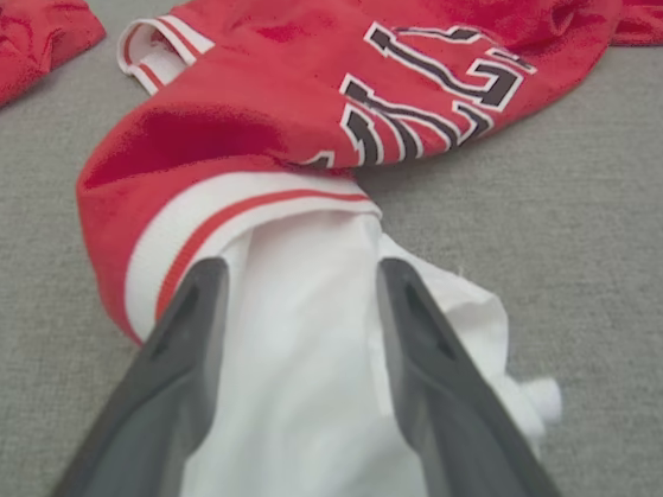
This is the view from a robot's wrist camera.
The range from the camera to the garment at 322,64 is 8.0 inches.
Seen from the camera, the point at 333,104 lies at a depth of 7.2 inches.
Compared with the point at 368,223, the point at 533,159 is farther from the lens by 2.6 inches.
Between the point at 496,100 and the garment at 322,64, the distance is 2.8 inches.
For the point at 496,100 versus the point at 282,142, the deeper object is the point at 496,100.
